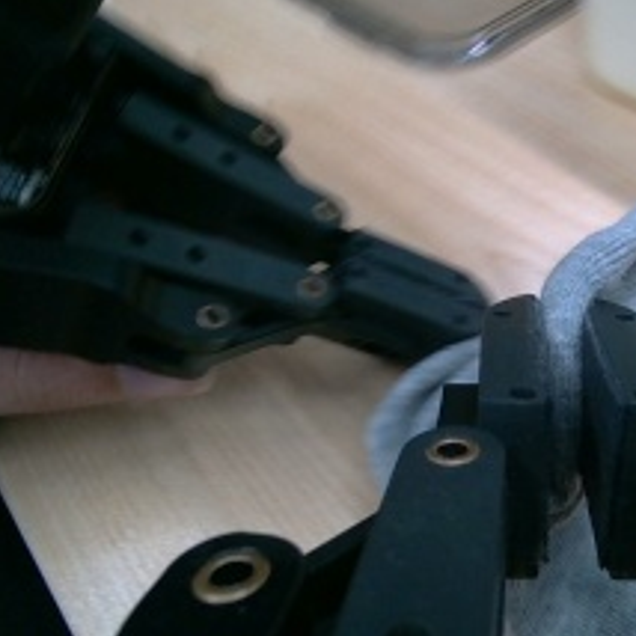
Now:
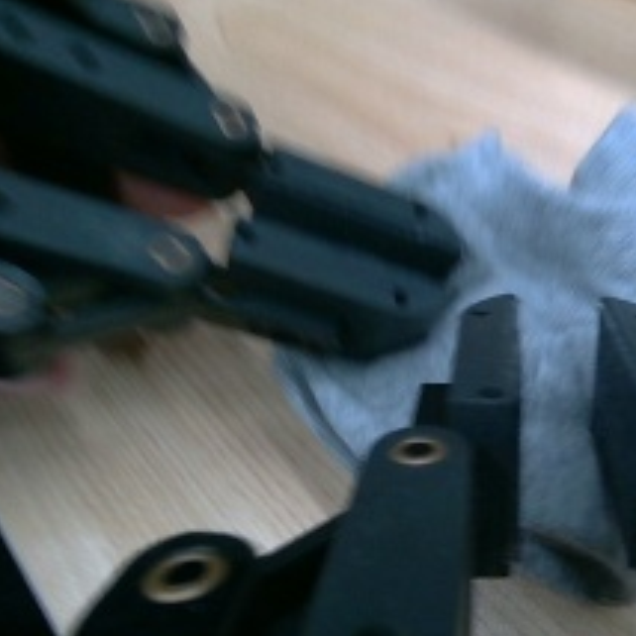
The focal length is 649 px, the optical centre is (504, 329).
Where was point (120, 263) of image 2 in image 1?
moved
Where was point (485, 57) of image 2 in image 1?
[523, 172]
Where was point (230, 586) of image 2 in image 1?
on the gripper
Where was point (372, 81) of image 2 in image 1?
[417, 187]
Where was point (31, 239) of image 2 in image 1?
moved
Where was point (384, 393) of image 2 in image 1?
hidden
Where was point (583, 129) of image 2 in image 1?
hidden
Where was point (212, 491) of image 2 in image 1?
hidden
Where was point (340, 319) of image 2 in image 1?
moved
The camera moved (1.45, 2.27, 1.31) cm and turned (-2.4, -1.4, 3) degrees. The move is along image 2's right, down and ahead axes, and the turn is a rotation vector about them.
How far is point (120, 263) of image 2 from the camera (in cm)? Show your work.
In image 1: it moved, so can't triangulate
Depth: about 9.6 cm
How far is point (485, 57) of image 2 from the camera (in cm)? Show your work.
In image 1: (523, 172)
Lens distortion: small
With the camera's turn undone = (523, 172) rotated by (2.4, 1.4, -3) degrees = (530, 142)
Disparity in y = 142 - 57 = 85 px
Pixels from centre = 142 - 329 = -187 px
Depth = (focal length * move down - pixels from centre * move ahead) / disparity = (649 * 2.27 - (-187) * 1.31) / 85 = (1473.23 - (-244.97)) / 85 = 1718.2 / 85 = 20.2 cm
